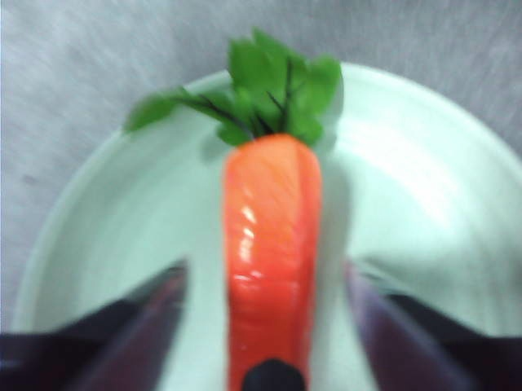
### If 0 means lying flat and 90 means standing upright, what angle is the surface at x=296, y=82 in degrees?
Approx. 31°

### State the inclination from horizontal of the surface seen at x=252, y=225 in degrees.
Approx. 13°

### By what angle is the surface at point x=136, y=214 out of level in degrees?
Approx. 1°

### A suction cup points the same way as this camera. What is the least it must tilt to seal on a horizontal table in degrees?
Approx. 25°

